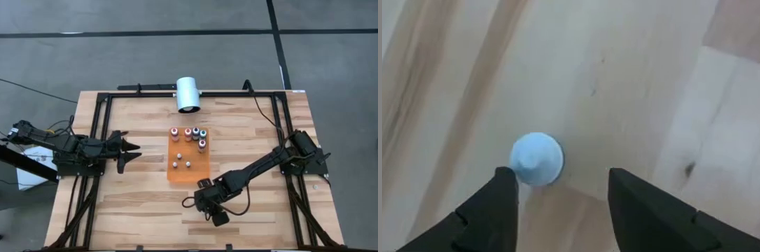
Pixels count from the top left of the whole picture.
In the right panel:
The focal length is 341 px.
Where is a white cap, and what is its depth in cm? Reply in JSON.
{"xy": [535, 159], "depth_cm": 12.6}
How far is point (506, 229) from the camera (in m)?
0.081
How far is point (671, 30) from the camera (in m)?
0.140
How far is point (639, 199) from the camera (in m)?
0.081
